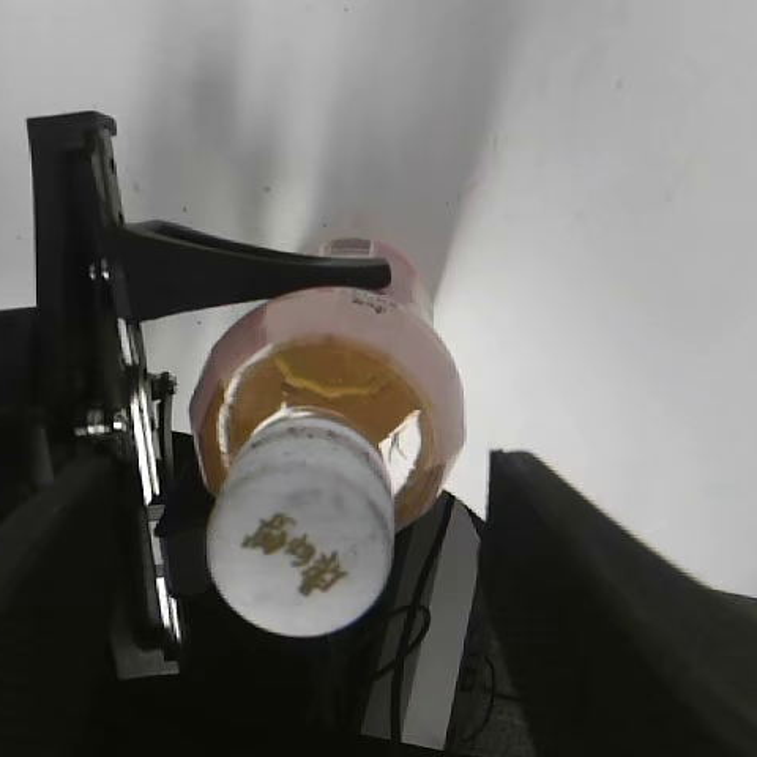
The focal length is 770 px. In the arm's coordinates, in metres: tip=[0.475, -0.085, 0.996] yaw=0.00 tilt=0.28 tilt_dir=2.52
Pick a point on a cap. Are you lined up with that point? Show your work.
Cap: at (302, 541)
Spot straight below the gripper: (302, 510)
Error right in the picture ≈ 0.000 m
Error up in the picture ≈ -0.005 m
Picture right, in the arm's axes = (cos(yaw), sin(yaw)) = (cos(0.00), sin(0.00)) = (1.000, 0.000)
Picture up, in the arm's axes = (-sin(yaw), cos(yaw)) = (0.000, 1.000)
Move = error right · picture right + error up · picture up = 0.000 · (1.000, 0.000) + (-0.005) · (0.000, 1.000) = (0.000, -0.005) m
Target = tip + move = (0.475, -0.085) + (0.000, -0.005) = (0.475, -0.090) m
Length of the move = √(0.000² + (-0.005)²) = 0.005 m
Lined up (within 0.02 m)? 0.005 < 0.02, so yes
